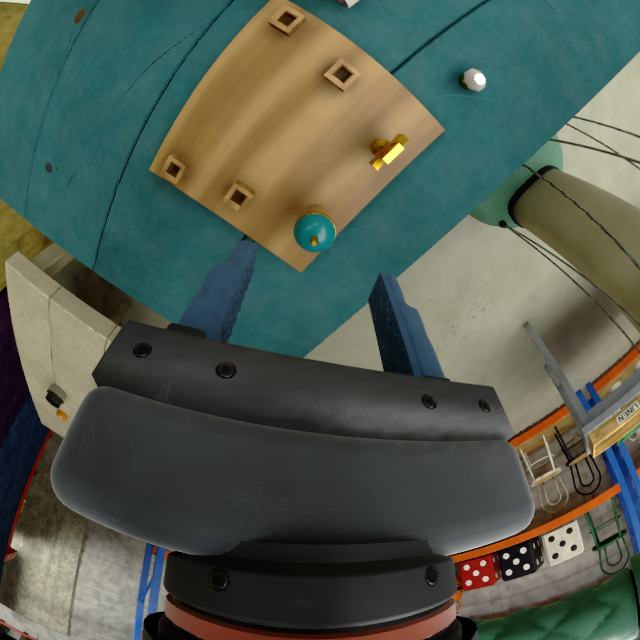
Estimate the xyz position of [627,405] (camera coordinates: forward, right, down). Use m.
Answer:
(0.684, 1.406, 0.391)

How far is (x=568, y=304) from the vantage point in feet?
4.351

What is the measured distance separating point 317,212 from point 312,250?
31 mm

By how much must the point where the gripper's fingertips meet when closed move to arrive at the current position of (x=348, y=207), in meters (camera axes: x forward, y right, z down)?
(0.104, 0.030, -0.082)

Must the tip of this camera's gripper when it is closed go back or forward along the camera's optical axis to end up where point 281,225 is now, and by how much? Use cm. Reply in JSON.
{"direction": "forward", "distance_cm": 11.6}

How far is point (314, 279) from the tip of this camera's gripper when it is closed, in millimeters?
166

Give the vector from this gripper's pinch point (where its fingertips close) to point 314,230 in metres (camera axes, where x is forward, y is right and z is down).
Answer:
(0.059, -0.002, -0.043)

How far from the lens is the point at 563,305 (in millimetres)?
1332

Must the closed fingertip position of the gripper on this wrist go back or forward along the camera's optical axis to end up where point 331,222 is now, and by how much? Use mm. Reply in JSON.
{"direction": "forward", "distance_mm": 65}

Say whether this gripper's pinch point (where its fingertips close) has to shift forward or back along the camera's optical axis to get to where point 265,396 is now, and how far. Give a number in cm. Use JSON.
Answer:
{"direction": "back", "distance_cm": 9.4}

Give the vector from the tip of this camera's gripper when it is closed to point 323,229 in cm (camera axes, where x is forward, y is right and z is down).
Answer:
(6.0, 0.5, -4.4)

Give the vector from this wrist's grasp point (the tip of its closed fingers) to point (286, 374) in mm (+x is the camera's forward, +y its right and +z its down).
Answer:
(-88, -5, 38)

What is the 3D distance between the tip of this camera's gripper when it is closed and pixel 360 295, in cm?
18.5

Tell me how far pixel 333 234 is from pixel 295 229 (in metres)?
0.031

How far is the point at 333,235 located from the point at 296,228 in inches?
1.18

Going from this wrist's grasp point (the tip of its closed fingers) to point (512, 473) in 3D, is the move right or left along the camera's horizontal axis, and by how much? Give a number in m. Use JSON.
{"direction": "right", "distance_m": 0.051}

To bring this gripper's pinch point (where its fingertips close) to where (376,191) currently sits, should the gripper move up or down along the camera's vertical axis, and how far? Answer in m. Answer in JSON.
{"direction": "up", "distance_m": 0.096}

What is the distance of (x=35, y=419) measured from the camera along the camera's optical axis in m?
1.538

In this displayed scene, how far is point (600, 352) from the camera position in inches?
64.88

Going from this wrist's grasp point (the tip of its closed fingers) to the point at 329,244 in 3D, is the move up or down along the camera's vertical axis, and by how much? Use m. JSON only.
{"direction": "up", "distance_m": 0.035}
